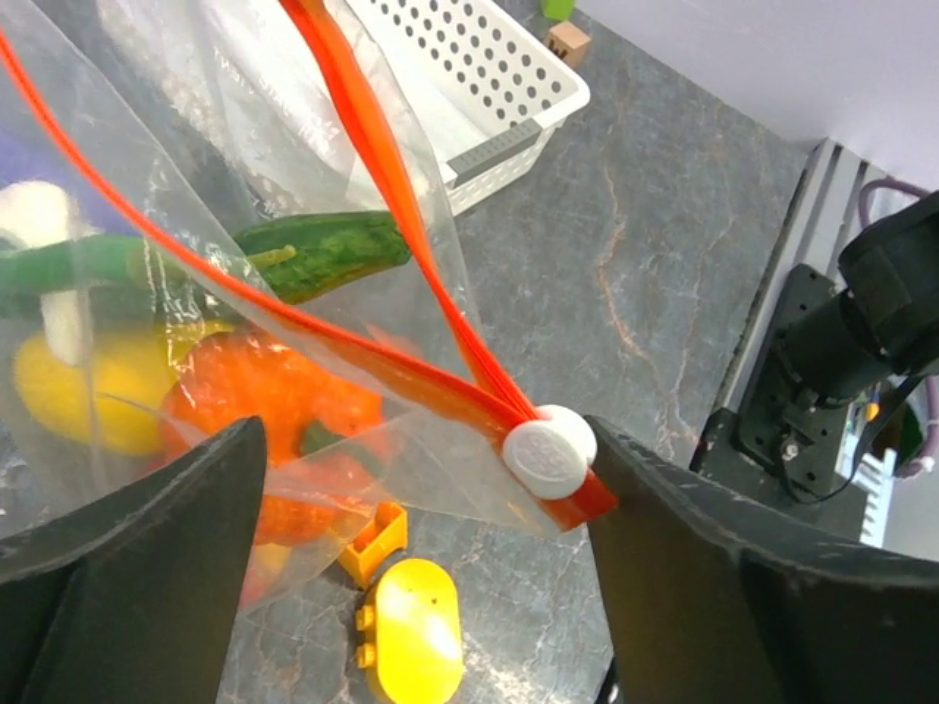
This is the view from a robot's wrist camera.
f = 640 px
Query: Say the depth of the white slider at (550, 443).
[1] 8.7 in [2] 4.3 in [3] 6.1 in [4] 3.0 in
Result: [2] 4.3 in
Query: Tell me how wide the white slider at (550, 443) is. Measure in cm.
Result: 1.6 cm
